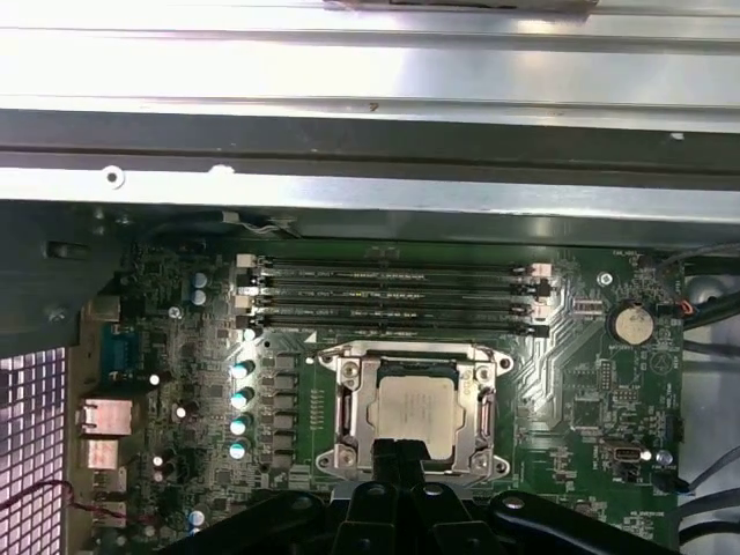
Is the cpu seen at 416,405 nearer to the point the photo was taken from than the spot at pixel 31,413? No.
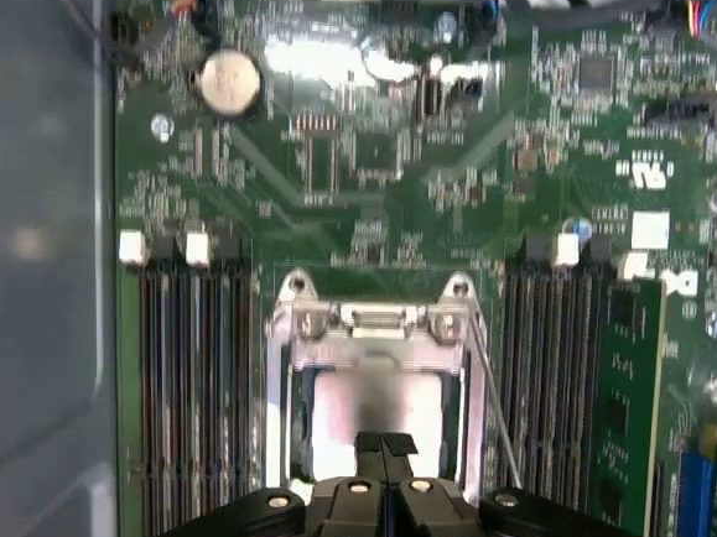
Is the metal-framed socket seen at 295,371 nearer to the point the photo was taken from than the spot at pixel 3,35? No.
